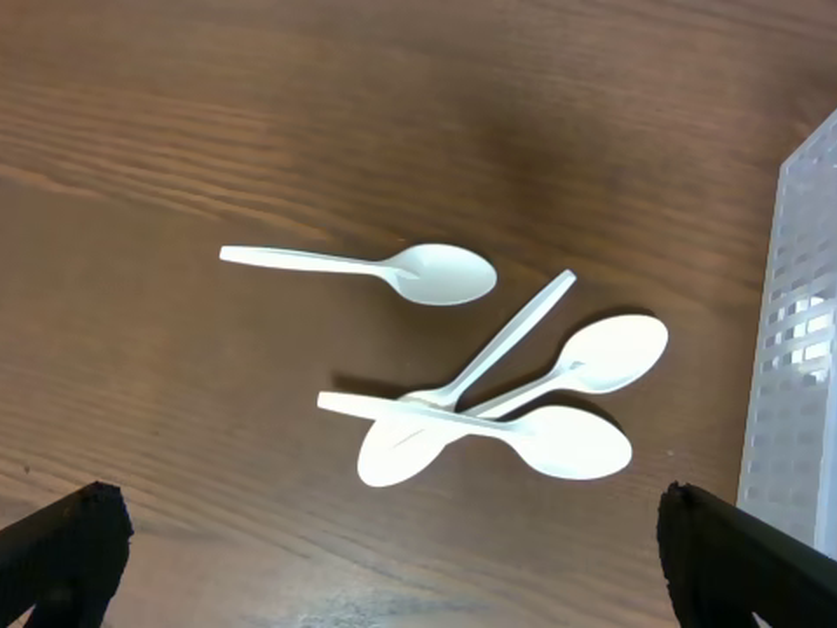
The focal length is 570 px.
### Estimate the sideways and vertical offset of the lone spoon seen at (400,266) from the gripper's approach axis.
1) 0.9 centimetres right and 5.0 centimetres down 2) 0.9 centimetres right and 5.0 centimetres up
1)

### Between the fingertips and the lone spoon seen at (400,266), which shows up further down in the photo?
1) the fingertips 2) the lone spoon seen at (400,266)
1)

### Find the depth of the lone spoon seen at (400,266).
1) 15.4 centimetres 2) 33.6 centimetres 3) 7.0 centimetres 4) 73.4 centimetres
2)

